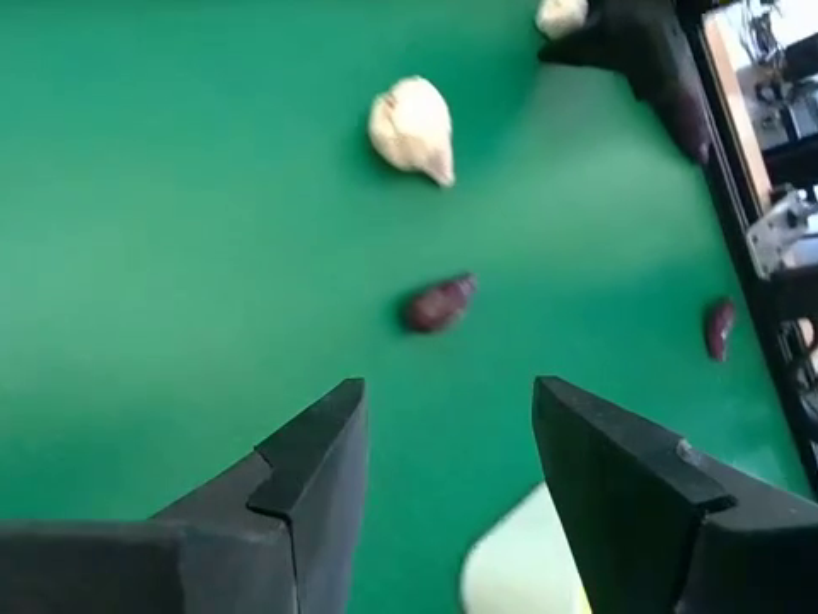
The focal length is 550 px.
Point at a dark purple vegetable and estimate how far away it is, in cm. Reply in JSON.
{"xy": [435, 309], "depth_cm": 29.1}
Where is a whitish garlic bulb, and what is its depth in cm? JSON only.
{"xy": [409, 116], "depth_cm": 28.4}
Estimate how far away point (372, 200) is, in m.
0.30
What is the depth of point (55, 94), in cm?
21.5
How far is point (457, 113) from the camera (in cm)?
35.1
